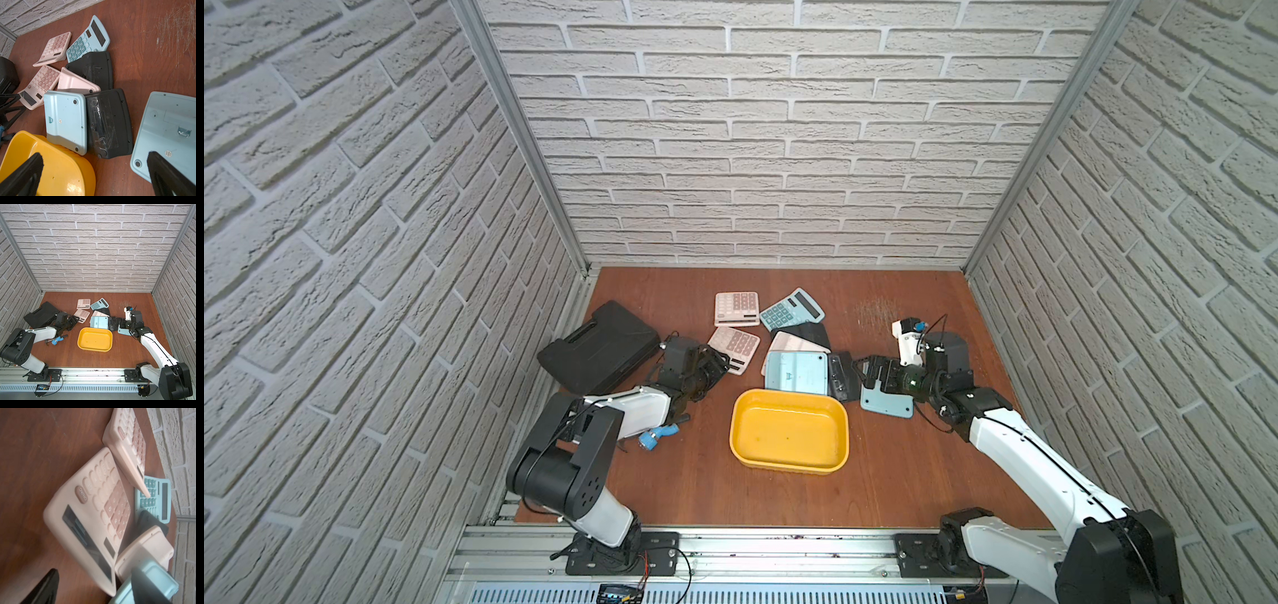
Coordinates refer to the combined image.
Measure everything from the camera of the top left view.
Input: Estimate how far the black calculator at x=107, y=123 sits to the left or right of the gripper tips.
Output: 0.8 inches right
Input: Estimate how far the light-blue calculator at x=190, y=132 sits to the left or right of the gripper tips.
Output: 5.5 inches right
Input: Along the approach direction, how far is the black calculator at x=107, y=123 past the fingertips?
Output: 3.7 inches
Input: gripper pushed 6 inches where it points... still short of the light-blue calculator at x=190, y=132?
Output: no
